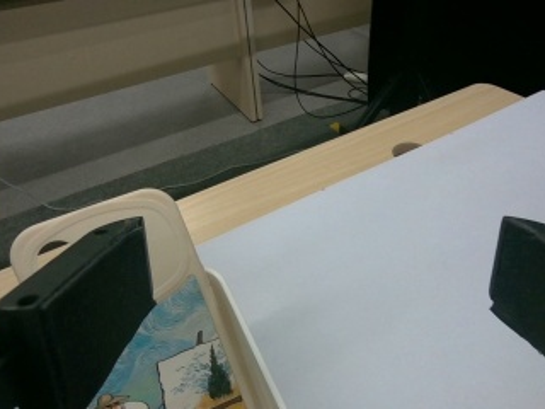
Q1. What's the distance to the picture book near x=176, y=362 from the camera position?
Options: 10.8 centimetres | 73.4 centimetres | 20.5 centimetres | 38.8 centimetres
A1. 20.5 centimetres

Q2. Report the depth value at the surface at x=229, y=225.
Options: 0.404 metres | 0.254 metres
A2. 0.404 metres

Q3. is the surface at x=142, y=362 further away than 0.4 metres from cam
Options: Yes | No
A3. No

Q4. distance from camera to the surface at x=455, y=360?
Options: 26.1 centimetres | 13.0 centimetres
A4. 26.1 centimetres

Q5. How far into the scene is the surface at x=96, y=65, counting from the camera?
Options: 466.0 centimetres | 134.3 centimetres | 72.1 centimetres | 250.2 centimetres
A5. 134.3 centimetres

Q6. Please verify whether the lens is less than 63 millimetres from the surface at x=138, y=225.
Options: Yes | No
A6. No

